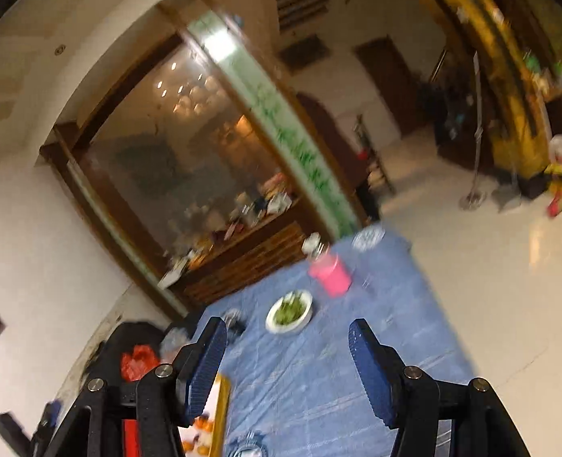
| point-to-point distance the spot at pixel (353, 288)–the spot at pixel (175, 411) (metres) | 0.67 |
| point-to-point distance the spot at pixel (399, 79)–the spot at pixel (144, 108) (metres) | 4.45 |
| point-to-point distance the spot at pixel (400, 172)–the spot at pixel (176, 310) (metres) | 3.24 |
